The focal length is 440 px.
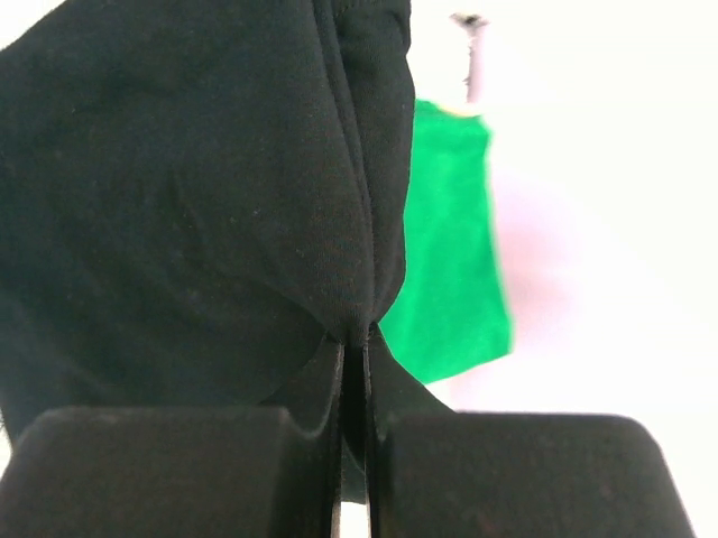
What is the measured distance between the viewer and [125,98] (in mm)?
149

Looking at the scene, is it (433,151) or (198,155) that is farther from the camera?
(433,151)

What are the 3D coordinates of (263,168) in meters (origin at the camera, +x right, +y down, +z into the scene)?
(-0.030, -0.033, 0.138)

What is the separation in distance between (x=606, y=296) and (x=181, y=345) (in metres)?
0.309

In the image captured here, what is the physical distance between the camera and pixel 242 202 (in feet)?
0.456

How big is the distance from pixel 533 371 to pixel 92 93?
0.364 m

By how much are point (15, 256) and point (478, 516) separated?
0.186 meters

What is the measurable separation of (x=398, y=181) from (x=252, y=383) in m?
0.086

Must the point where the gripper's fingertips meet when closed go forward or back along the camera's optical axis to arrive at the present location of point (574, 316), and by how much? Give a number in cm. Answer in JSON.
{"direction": "forward", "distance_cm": 20.2}

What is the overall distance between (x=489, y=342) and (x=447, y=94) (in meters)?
0.238

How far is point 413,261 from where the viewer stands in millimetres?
312

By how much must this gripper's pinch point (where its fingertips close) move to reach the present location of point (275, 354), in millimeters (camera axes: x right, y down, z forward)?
(-27, 8, 1)

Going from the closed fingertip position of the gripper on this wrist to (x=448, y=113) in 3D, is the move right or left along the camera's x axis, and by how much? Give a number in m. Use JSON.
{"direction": "right", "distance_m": 0.070}

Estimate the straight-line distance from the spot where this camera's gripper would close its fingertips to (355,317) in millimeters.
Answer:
26

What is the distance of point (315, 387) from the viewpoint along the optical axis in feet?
0.292

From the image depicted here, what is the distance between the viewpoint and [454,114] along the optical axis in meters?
0.340

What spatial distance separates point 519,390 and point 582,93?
254 mm

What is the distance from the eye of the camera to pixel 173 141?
5.73 inches

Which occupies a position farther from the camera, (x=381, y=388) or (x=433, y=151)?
(x=433, y=151)

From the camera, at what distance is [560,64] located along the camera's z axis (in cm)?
36.3

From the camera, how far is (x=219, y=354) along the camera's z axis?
15.4 centimetres

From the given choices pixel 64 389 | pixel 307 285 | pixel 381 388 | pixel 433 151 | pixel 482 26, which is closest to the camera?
pixel 381 388

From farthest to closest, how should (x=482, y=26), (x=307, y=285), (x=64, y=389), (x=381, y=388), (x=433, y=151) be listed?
(x=482, y=26), (x=433, y=151), (x=64, y=389), (x=307, y=285), (x=381, y=388)

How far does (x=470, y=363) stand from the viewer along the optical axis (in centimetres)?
33.9

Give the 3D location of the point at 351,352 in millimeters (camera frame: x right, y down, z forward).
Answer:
(-2, 20, 113)

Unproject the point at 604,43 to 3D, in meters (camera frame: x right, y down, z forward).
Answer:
(0.190, -0.180, 0.339)

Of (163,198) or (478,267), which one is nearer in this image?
(163,198)
